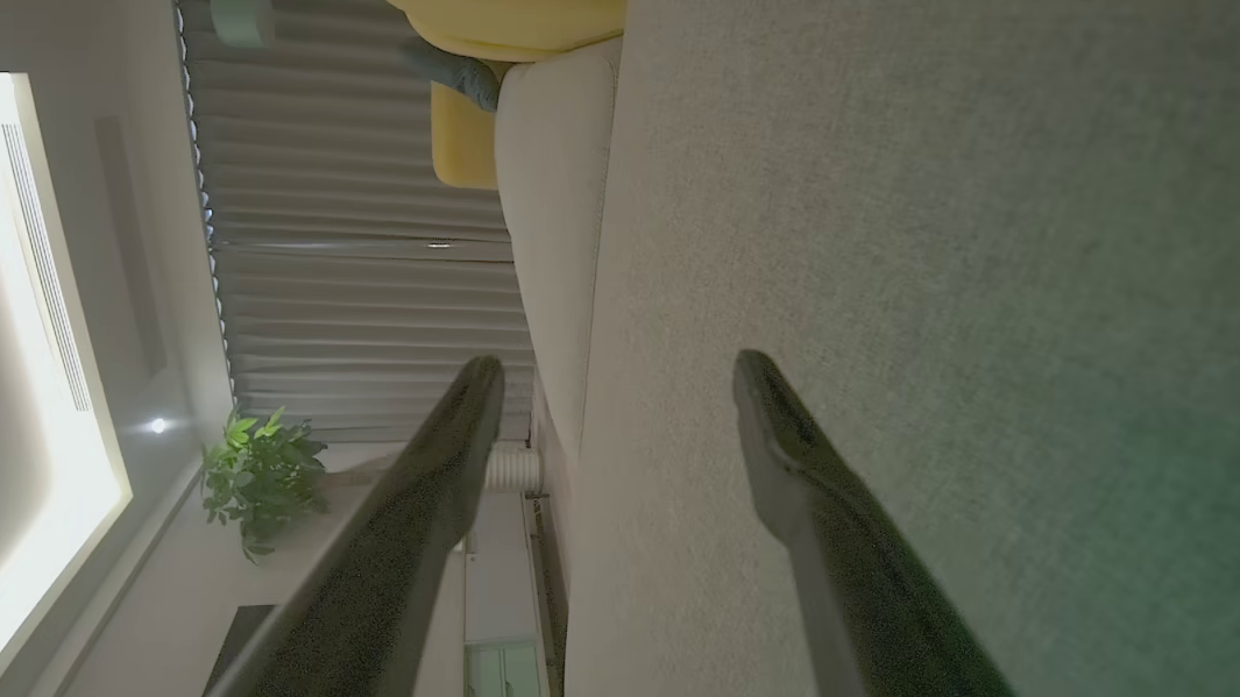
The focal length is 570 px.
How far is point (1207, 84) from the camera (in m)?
0.077
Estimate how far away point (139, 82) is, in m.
3.062
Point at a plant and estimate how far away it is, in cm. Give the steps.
Pixel: (262, 483)
Edges: (224, 428), (296, 519)
Size in pixels = √((296 − 224)² + (519 − 428)²) = 116 px
Physical size ≈ 69.7 cm
Depth = focal length × physical size ÷ size in pixels = 570 × 69.7 ÷ 116 = 342.5 cm
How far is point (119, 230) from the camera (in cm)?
309.6
